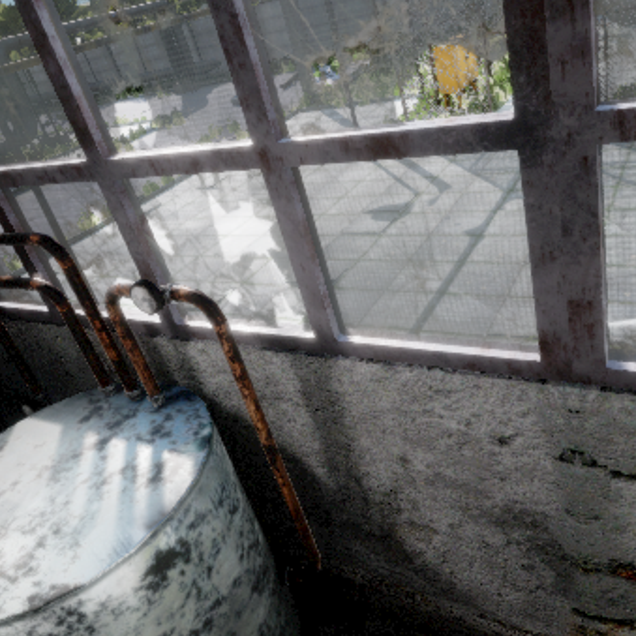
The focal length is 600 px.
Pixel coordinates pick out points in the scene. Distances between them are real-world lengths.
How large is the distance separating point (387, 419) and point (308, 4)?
38.5 meters

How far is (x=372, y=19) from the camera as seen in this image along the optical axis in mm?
35034

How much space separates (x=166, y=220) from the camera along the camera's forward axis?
16.0 meters

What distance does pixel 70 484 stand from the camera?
3.97 meters

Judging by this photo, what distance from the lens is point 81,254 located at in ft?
50.2

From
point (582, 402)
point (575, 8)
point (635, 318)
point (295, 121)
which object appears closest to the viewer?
point (575, 8)

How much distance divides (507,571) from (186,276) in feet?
31.7

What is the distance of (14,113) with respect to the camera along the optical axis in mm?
30113

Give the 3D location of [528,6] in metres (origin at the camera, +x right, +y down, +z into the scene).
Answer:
(0.75, -1.11, 2.04)

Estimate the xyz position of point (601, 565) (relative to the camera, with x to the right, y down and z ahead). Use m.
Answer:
(1.63, 1.41, 3.39)

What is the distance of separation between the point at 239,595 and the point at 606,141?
3.53 meters

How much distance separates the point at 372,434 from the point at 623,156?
1078 centimetres

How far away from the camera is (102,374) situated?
467 centimetres

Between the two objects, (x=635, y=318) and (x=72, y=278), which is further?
(x=635, y=318)

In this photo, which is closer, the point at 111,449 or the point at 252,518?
the point at 111,449

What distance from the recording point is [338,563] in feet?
16.2

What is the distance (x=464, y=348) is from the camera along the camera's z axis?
3121mm

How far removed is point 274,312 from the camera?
10073 millimetres

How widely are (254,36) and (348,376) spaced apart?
1.90 metres

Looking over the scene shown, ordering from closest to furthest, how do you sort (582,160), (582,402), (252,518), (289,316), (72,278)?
(582,160) < (582,402) < (72,278) < (252,518) < (289,316)

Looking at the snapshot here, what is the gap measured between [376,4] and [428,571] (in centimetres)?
3645

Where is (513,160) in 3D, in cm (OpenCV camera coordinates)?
(447, -360, 1324)

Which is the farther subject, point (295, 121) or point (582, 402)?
point (295, 121)
